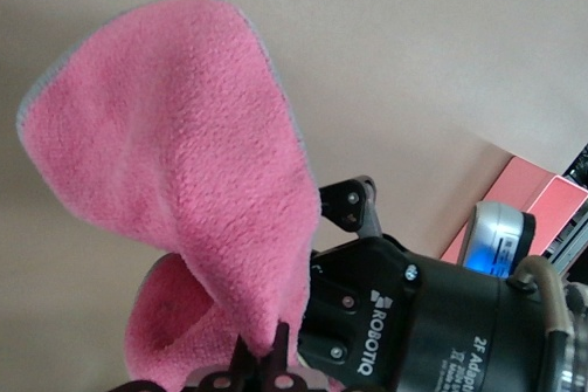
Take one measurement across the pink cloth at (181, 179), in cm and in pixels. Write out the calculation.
Actual size ≈ 12.0 cm
Edge pixels: (108, 22), (264, 354)
Size in the image = √((264 - 108)² + (354 - 22)²) = 367 px
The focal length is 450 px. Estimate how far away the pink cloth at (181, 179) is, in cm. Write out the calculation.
Depth = focal length × actual size / size in the image = 450 × 12.0 / 367 = 14.7 cm
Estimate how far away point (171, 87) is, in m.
0.14
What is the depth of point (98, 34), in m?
0.15
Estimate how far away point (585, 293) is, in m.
0.22
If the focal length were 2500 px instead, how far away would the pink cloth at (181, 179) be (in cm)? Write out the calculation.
Depth = focal length × actual size / size in the image = 2500 × 12.0 / 367 = 81.7 cm
